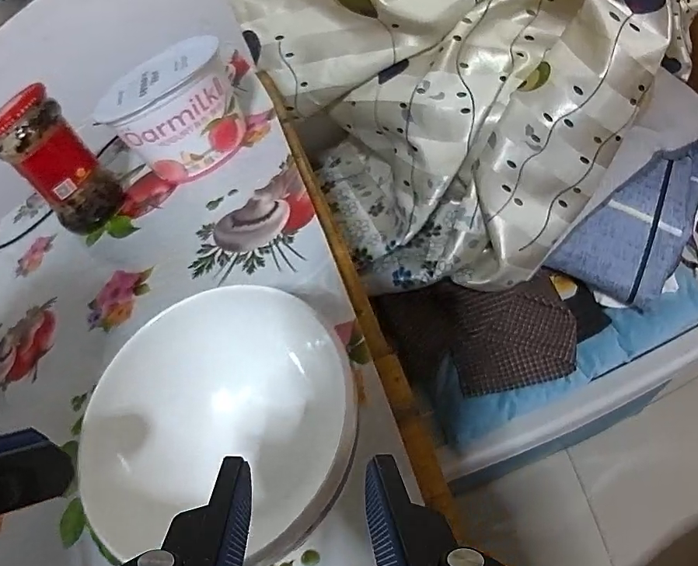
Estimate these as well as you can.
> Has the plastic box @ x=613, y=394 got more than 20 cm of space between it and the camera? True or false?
true
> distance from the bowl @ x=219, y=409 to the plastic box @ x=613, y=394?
47.7 cm
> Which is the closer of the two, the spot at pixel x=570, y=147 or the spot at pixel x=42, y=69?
the spot at pixel x=570, y=147
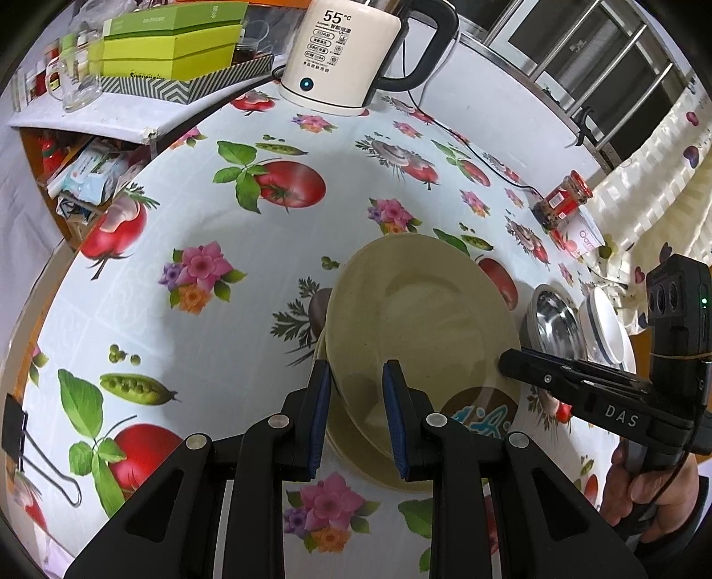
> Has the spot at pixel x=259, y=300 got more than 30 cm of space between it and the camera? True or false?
false
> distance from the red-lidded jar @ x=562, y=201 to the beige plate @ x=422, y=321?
46.8 cm
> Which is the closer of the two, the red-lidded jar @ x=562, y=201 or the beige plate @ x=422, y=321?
the beige plate
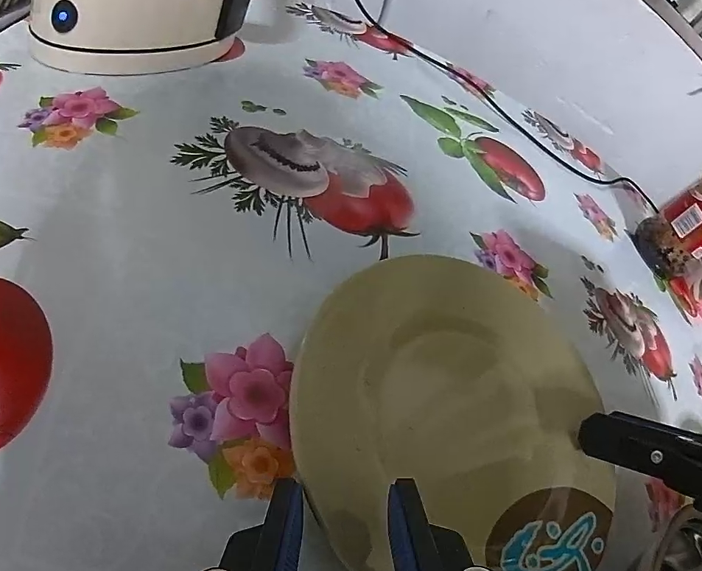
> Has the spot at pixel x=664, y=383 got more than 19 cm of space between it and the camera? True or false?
true
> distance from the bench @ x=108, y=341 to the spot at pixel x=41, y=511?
5.9 cm
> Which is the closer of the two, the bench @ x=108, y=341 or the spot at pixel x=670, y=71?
the bench @ x=108, y=341
